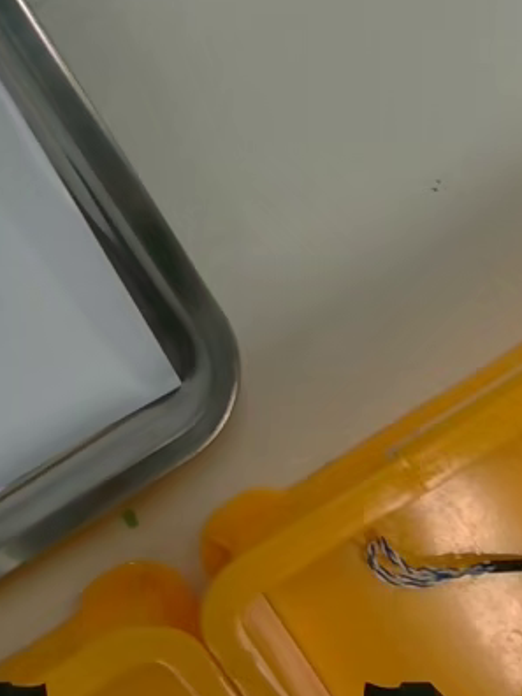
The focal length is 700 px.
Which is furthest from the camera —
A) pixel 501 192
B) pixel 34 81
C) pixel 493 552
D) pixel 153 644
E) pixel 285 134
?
pixel 493 552

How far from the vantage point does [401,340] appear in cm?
30.7

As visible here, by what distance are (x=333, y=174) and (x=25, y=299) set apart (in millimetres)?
134

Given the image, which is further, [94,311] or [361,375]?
[361,375]

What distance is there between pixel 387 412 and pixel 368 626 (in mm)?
102

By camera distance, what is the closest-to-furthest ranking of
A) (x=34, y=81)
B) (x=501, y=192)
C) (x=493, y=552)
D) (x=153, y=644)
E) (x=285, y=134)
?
(x=153, y=644) < (x=34, y=81) < (x=285, y=134) < (x=501, y=192) < (x=493, y=552)

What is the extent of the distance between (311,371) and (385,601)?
4.53 inches

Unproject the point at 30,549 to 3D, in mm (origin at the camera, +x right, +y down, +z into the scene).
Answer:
(-89, 78, 260)

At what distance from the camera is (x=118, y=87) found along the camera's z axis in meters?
0.267

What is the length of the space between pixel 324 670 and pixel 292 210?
0.691ft

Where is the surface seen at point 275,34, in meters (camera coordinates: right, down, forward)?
(0.005, -0.123, 0.275)

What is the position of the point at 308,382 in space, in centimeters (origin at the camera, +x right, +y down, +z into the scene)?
(2.0, 1.5, 30.2)

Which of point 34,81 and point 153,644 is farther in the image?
point 34,81

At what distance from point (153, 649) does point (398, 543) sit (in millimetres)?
131

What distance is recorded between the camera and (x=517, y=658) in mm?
340

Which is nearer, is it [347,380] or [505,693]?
[347,380]

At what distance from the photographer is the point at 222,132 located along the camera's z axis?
27.8cm

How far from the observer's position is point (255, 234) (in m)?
0.288

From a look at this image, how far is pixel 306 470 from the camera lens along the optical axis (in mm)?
308

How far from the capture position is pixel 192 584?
30.5cm

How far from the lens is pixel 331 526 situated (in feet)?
0.787

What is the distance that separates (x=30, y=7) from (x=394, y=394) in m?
0.214

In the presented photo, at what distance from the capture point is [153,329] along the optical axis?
0.916 ft
